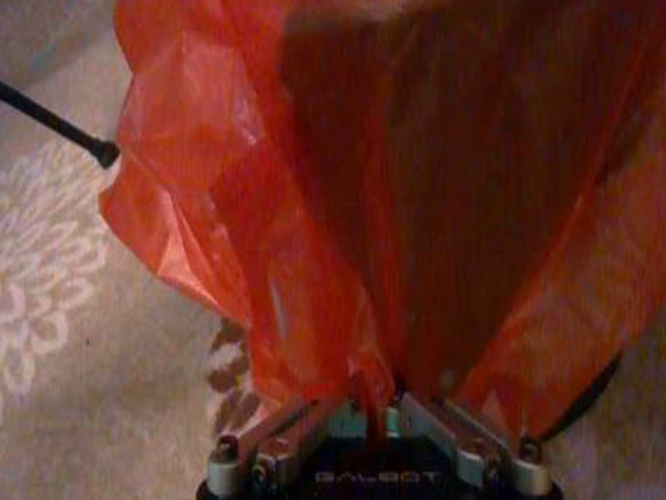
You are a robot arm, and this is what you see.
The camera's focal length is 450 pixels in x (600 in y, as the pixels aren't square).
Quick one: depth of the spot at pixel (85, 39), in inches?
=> 37.9
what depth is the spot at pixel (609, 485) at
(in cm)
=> 28.2
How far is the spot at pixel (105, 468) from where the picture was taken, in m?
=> 0.399
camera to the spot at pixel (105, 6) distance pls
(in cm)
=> 103.7
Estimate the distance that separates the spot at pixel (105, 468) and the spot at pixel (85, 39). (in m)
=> 0.811
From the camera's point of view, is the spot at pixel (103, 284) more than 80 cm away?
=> No.
